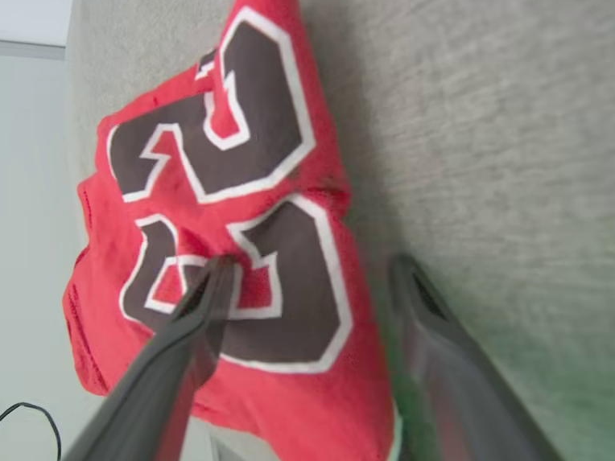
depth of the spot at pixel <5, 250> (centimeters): 79
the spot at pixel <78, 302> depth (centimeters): 23
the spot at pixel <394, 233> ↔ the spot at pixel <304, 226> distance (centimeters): 2
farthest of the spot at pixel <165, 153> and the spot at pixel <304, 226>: spot at pixel <165, 153>
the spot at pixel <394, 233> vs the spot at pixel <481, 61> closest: spot at pixel <481, 61>
